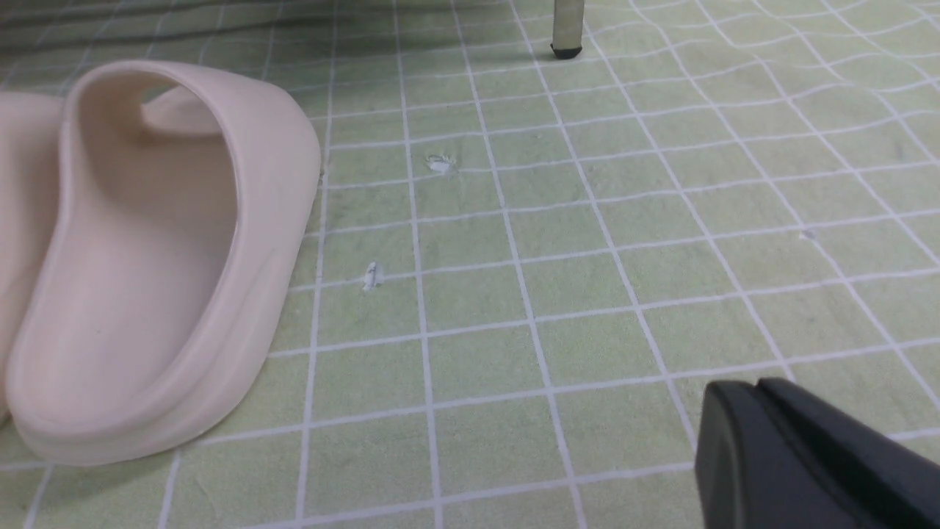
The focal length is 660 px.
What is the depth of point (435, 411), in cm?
26.3
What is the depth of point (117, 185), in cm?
32.5
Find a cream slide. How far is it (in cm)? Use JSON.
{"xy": [155, 250], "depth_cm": 31.3}
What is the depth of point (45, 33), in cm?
55.3
